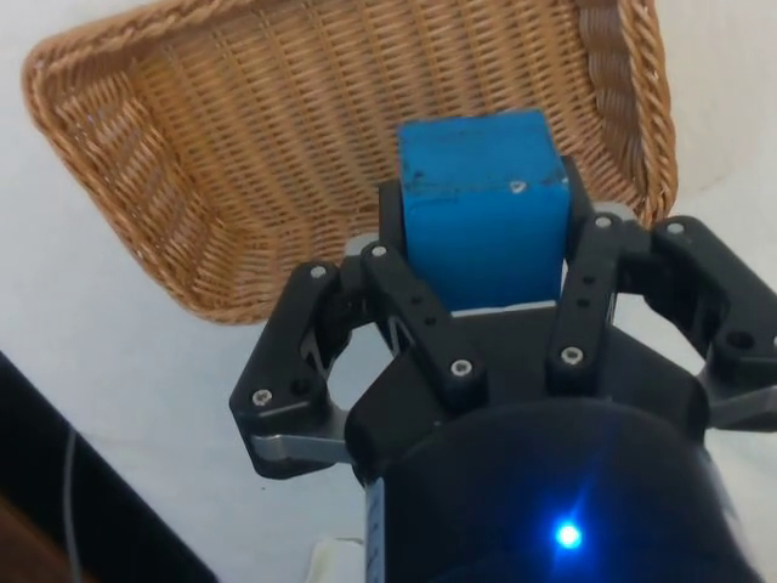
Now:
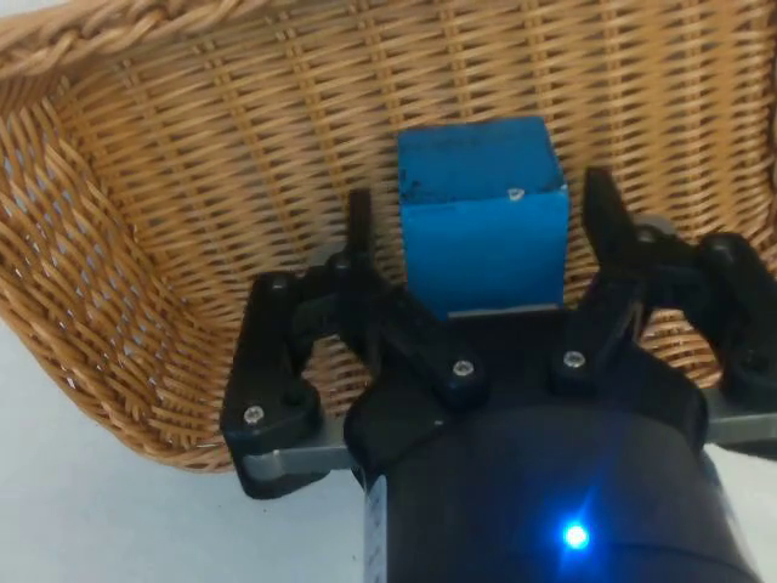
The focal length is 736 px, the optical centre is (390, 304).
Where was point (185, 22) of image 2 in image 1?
[192, 18]
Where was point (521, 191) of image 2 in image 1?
moved
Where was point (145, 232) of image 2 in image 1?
[186, 159]
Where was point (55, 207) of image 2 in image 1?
[129, 139]
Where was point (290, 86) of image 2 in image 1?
[270, 57]
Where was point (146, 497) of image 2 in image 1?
[201, 370]
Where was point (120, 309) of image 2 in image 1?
[172, 210]
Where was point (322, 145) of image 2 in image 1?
[293, 95]
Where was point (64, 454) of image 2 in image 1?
[143, 334]
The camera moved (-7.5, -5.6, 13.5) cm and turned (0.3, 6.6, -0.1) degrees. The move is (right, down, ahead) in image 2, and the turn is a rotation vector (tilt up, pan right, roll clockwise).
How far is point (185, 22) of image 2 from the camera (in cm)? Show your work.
Same point in image 1: (192, 18)
Lens distortion: small
Without the rotation = (192, 18) rotated by (-0.3, -6.6, 0.1) degrees = (99, 11)
Shift in x = 99 - 185 = -86 px
Pixels from centre = 99 - 390 = -291 px
Depth = (focal length × move right - pixels from centre × move ahead) / shift = (736 × (-7.5) - (-291) × 13.5) / (-86) = (-5520 - (-3928.5)) / (-86) = -1591.5 / (-86) = 18.5 cm
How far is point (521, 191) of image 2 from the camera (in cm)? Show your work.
Same point in image 1: it moved, so can't triangulate
Estimated depth ≈ 21.9 cm
